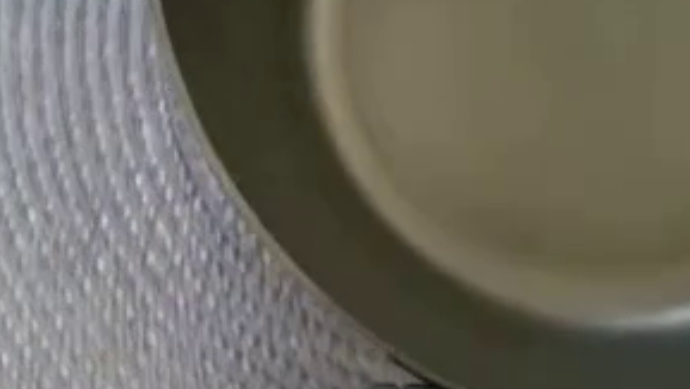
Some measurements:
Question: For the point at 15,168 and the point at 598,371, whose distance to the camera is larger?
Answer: the point at 15,168

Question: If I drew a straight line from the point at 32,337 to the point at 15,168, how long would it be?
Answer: ~3.8 centimetres

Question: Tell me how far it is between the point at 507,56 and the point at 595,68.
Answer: ~2.0 centimetres

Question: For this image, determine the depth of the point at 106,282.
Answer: ~16.7 centimetres

